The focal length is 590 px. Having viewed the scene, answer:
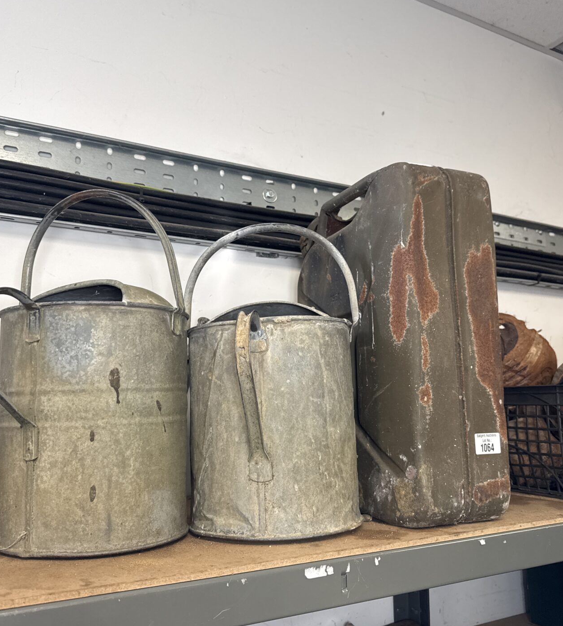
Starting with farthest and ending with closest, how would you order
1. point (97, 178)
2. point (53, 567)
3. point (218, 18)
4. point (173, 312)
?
point (218, 18), point (97, 178), point (173, 312), point (53, 567)

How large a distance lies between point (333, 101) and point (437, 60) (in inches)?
18.2

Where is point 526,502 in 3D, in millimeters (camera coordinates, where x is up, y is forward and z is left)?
(-380, 1188, -493)

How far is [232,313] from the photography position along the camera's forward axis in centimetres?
100

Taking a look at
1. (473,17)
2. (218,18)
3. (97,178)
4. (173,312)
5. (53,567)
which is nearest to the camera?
(53,567)

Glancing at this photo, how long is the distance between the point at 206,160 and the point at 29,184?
396 millimetres

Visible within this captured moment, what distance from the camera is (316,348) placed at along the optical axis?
913mm

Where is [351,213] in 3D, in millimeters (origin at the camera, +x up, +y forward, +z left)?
(263, 1561, -185)

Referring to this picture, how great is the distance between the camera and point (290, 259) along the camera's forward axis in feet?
4.78

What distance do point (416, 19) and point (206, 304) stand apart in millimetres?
1152

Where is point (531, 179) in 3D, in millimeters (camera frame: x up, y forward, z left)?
(444, 1970, -835)

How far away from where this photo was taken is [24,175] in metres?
1.10

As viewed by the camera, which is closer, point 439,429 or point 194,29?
point 439,429

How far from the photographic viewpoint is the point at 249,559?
0.76m

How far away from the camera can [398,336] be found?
980 mm

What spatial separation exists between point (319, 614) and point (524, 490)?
1.75ft

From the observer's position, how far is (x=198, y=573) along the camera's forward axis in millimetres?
699

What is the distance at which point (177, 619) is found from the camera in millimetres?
666

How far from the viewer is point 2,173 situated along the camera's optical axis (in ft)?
3.57

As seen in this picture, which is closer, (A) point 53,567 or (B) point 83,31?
(A) point 53,567

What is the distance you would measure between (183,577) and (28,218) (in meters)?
0.77

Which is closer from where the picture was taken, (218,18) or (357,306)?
(357,306)

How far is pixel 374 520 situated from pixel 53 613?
1.86 ft
